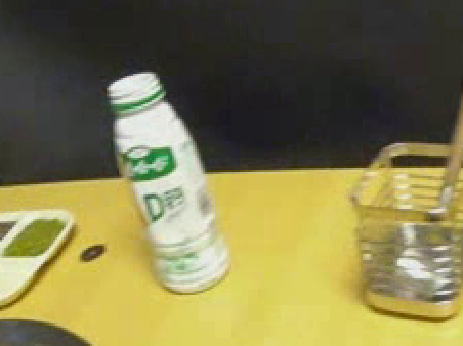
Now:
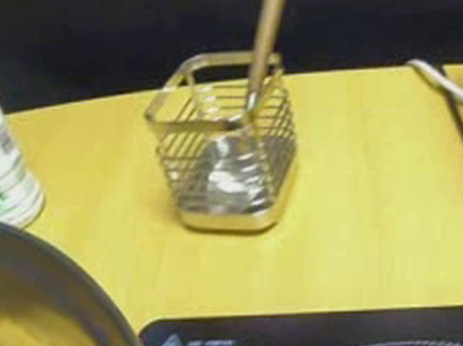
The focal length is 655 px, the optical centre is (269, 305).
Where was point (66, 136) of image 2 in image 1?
[255, 201]
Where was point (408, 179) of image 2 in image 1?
out of view
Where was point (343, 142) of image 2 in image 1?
out of view
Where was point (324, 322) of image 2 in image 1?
out of view
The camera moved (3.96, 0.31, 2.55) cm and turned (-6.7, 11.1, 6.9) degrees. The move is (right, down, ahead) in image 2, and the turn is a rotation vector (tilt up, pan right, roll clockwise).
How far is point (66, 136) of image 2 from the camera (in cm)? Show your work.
Match in image 1: (255, 201)
Lens distortion: too large to triangulate
Estimated depth ≈ 61.7 cm
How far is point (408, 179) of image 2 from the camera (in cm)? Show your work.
Match in image 1: out of view, so can't triangulate
Estimated depth ≈ 48.1 cm
